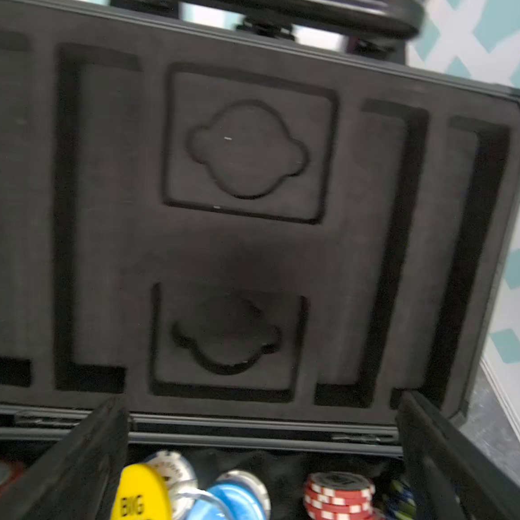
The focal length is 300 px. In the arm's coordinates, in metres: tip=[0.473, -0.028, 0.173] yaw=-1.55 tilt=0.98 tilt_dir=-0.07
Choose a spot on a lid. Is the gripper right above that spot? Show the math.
Lid: pixel (217, 216)
Going straight down, the gripper lands at: (237, 426)
Gap right in the image ≈ -0.020 m
Gap up in the image ≈ 0.095 m
Image right, in the arm's axes = (cos(yaw), sin(yaw)) = (cos(-1.55), sin(-1.55)) = (0.021, -1.000)
Image up, in the arm's axes = (-sin(yaw), cos(yaw)) = (1.000, 0.021)
Move = gap right × image right + gap up × image up = -0.020 × (0.021, -1.000) + 0.095 × (1.000, 0.021) = (0.095, 0.022) m
New position = tip + move = (0.473, -0.028) + (0.095, 0.022) = (0.568, -0.006) m
Distance to move = √(0.095² + 0.022²) = 0.098 m
Lined up (within 0.02 m)? 0.098 ≥ 0.02, so no
